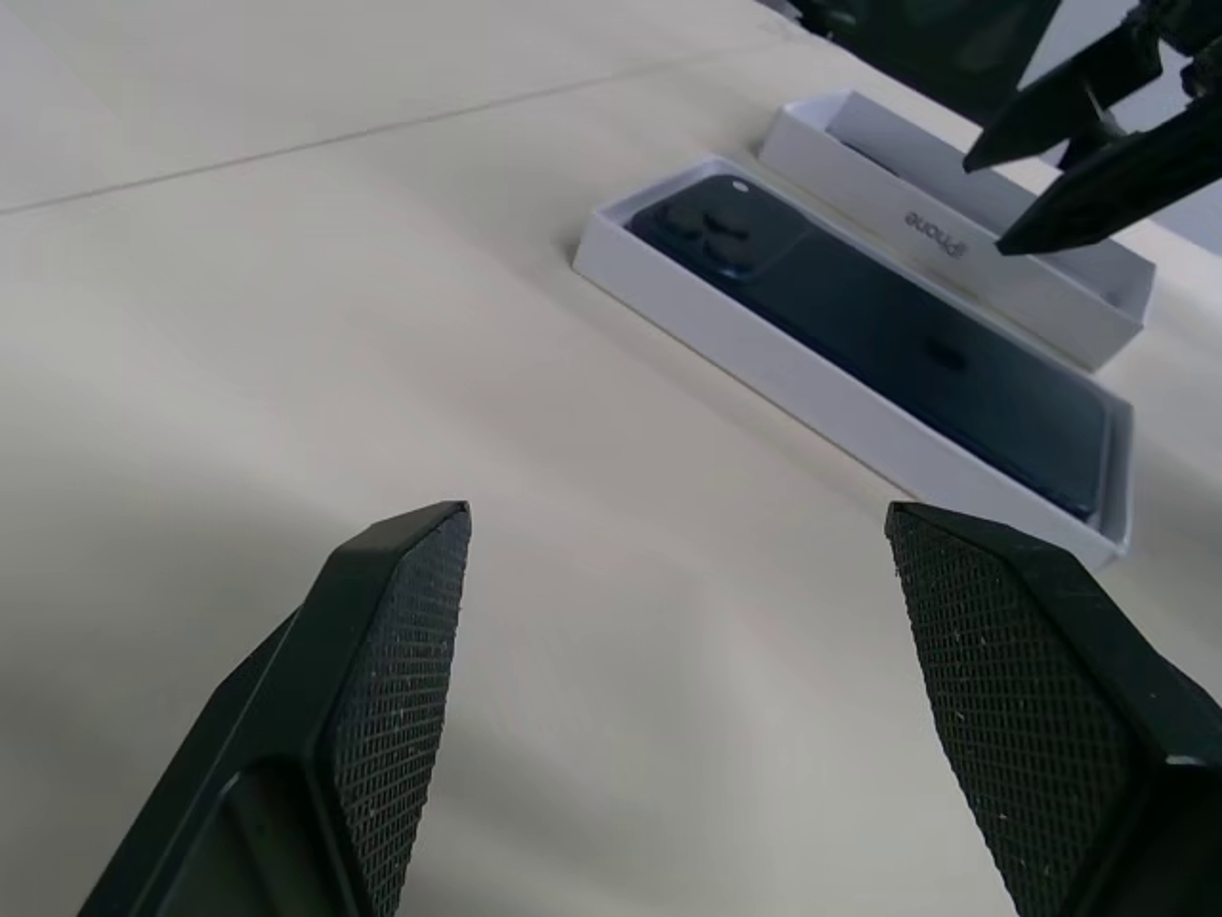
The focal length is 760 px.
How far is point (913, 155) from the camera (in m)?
0.403
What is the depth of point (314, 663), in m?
0.063
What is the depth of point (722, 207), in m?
0.254
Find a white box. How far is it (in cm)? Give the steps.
Pixel: (955, 222)
Endpoints: (774, 116), (1141, 330)
Size in pixels = sqrt((1141 - 774)^2 + (330 - 116)^2) = 425 px
True size: about 18.2 cm
Depth = focal length * true size / size in pixels = 760 * 18.2 / 425 = 32.5 cm
